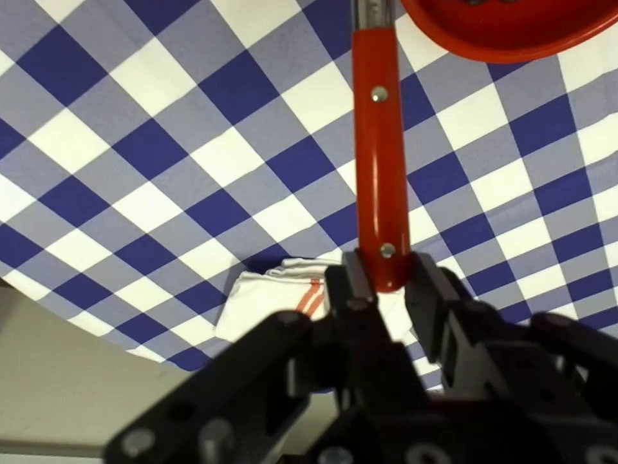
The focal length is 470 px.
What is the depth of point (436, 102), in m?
0.348
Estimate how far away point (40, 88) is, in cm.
32.3
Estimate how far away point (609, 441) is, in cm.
7.6
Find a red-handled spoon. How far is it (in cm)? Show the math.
Position in the image: (380, 148)
Endpoints: (354, 147), (403, 144)
Size in the image = √((403 − 354)² + (147 − 144)²) = 49 px
Real size ≈ 1.6 cm
Distance from the camera = focal length × real size ÷ size in the image = 470 × 1.6 ÷ 49 = 15.3 cm
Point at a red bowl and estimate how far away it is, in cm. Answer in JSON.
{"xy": [510, 47], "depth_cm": 27.1}
